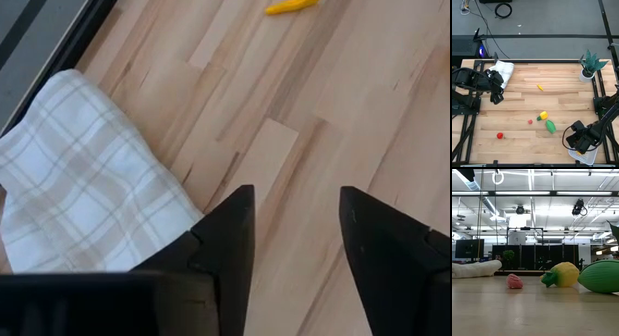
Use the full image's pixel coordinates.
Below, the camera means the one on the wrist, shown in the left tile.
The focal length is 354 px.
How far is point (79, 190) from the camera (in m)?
0.37
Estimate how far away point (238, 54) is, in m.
0.42
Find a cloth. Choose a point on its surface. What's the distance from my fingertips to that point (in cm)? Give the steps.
Where the fingertips would meet: pixel (299, 205), depth ~ 11.0 cm
Cloth: pixel (79, 184), depth ~ 36.8 cm
Ahead = object depth - fingertip depth = 36.8 - 11.0 = 25.8 cm
Right of the fingertips ~ -20.6 cm
Down from the fingertips ~ 2.4 cm
Straight-line distance = sqrt(ahead**2 + right**2 + down**2) = sqrt(25.8**2 + (-20.6)**2 + 2.4**2) = 33.1 cm
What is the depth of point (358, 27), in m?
0.42
